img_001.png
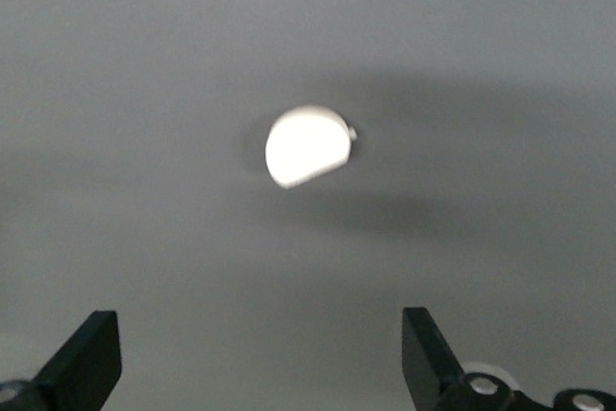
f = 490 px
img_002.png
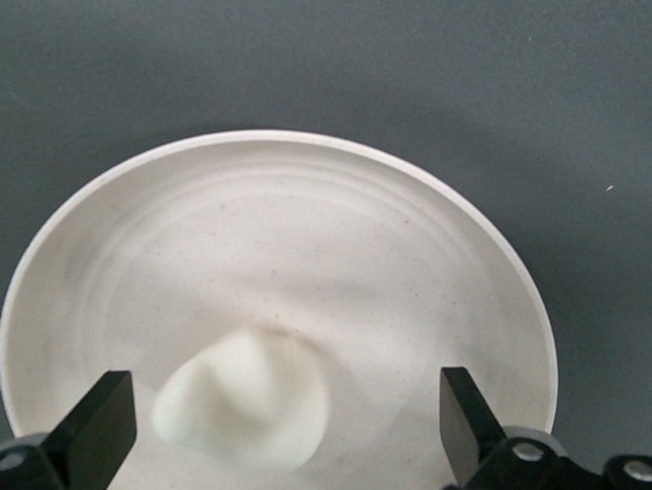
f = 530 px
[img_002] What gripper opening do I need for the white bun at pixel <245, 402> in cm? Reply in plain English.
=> 6.6 centimeters
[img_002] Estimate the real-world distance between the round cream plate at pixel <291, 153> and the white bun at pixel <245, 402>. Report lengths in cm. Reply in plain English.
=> Approximately 10.8 centimeters.
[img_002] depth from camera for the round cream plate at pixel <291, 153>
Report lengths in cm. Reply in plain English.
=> 17.5 centimeters, roughly.
